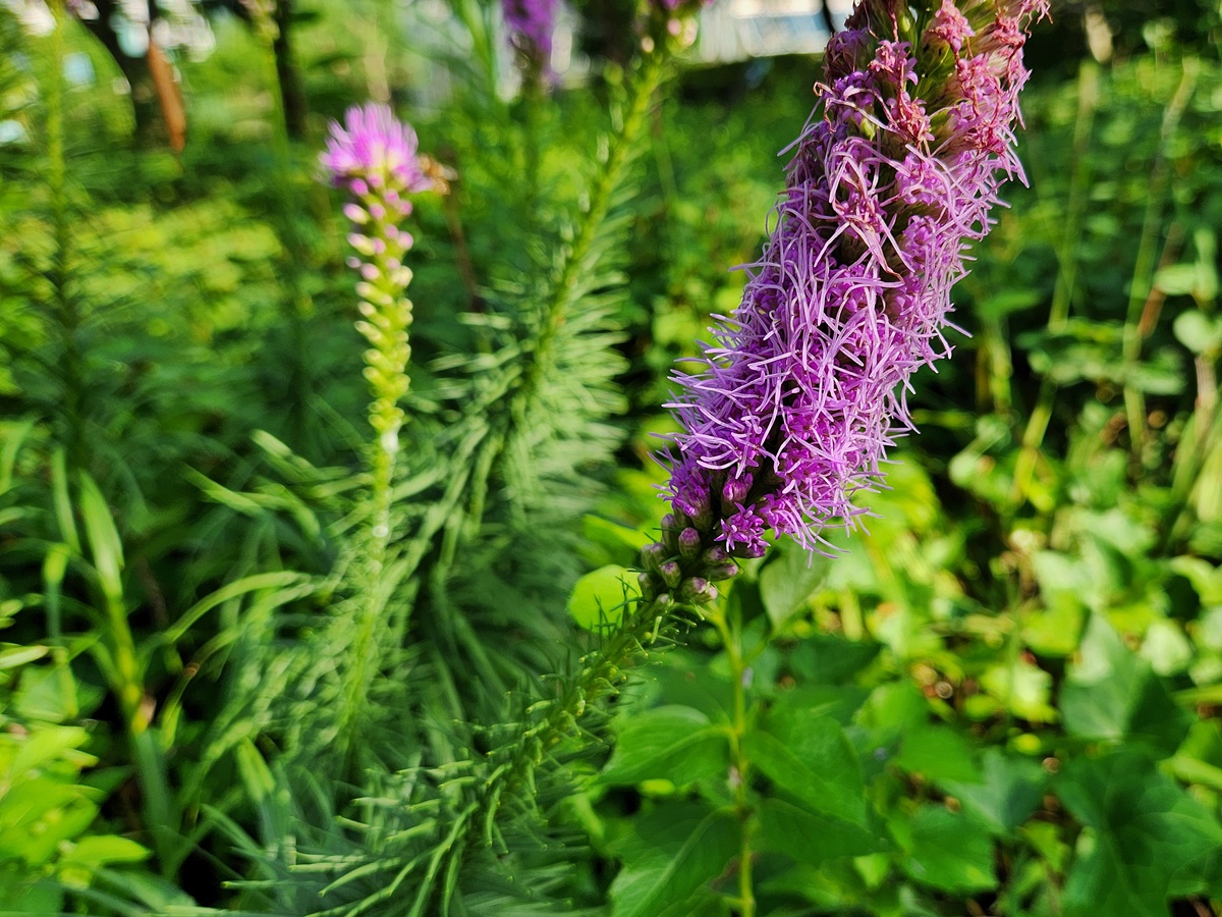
Query: For the broad green leaf seen at 1118,695, is its width over 7 centimetres?
Result: nope
Query: nearer the camera? the tall liatris flower stalk seen at 389,353 or the green flower bud cluster seen at 683,564
Result: the green flower bud cluster
Query: Jaw opening for the green flower bud cluster seen at 683,564?
Result: about 1.7 centimetres
Query: How wide must the gripper open to fit around the pink florets at top of spike seen at 374,153?
Result: about 3.7 centimetres
Query: The hairy green stem seen at 589,232 or the green stem seen at 1062,280, which one's closer?
Result: the hairy green stem
Query: Depth reading at the pink florets at top of spike seen at 374,153?
Result: about 27.3 centimetres
Query: what depth is the broad green leaf seen at 1118,695 at
Result: about 32.7 centimetres
